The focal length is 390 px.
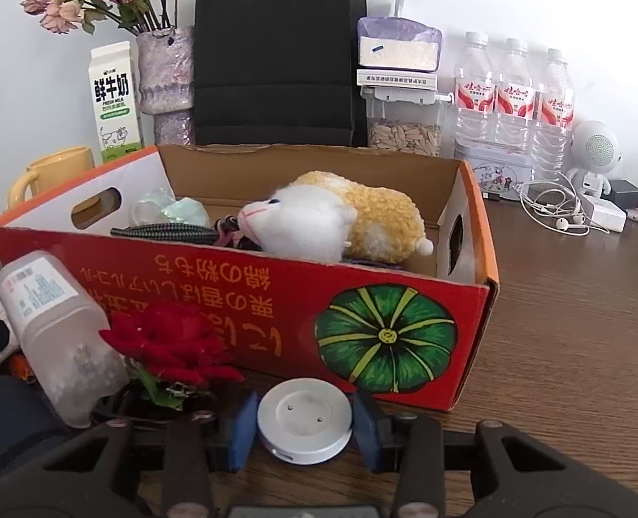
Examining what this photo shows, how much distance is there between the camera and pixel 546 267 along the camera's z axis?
302 mm

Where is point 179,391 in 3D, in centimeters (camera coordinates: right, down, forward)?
(-5.4, 5.0, 13.8)

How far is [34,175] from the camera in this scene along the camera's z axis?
0.383m

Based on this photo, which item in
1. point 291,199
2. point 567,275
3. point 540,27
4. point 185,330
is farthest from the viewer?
point 540,27

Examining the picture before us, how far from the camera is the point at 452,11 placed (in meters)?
0.484

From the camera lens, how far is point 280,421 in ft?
0.399

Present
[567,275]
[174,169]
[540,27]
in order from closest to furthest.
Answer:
1. [567,275]
2. [174,169]
3. [540,27]

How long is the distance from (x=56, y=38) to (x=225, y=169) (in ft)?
2.544

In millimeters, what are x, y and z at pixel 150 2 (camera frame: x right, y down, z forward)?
(-278, -452, 521)

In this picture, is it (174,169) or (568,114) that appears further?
(568,114)

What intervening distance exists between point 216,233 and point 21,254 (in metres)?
0.140

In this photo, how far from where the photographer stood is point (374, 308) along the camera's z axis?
15.0cm

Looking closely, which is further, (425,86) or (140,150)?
(425,86)

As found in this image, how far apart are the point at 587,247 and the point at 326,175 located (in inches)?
11.51

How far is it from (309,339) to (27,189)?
44.9 cm

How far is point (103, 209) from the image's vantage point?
0.331 meters

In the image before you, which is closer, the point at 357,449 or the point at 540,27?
the point at 357,449

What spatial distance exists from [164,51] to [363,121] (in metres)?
0.332

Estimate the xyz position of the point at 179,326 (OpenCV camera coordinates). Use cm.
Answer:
(-5.6, 2.7, 14.9)

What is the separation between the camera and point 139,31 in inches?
20.93

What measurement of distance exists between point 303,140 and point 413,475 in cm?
52.0

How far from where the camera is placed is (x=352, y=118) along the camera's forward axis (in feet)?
1.652

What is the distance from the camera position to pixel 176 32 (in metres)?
0.518
